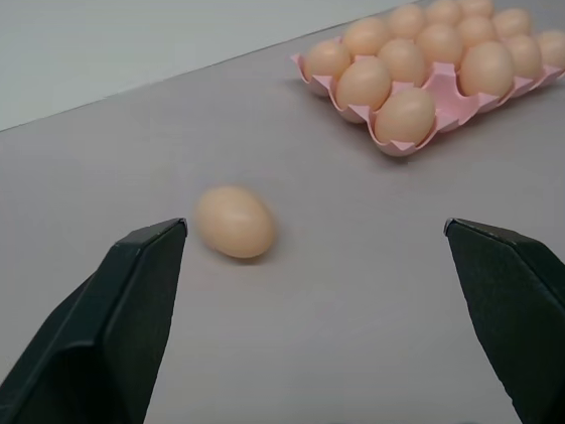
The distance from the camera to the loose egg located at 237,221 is 21 cm.
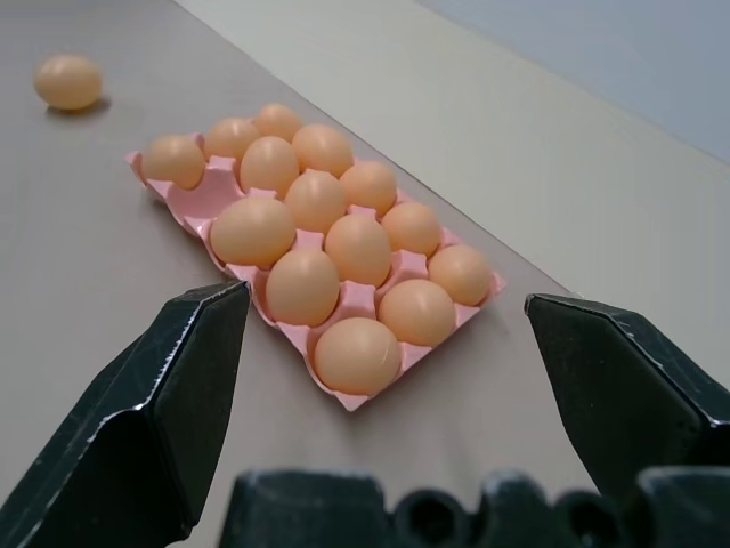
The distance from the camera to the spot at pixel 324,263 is 24 cm.
